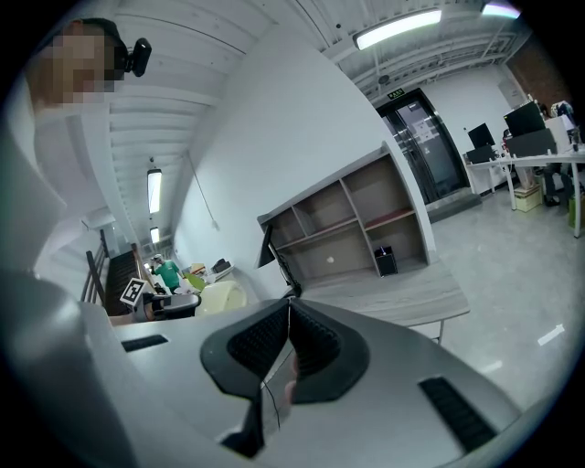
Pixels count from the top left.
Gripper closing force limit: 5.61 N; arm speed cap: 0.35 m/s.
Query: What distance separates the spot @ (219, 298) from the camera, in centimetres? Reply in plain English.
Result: The spot @ (219, 298) appears at a camera distance of 25.0 cm.
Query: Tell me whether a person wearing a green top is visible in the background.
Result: Yes, someone in a green top is in the background on the left.
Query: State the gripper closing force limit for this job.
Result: 5.61 N
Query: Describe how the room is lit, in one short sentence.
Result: The room is lit by bright tube lights on the ceiling.
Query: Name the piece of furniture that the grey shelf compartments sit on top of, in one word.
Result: Desk
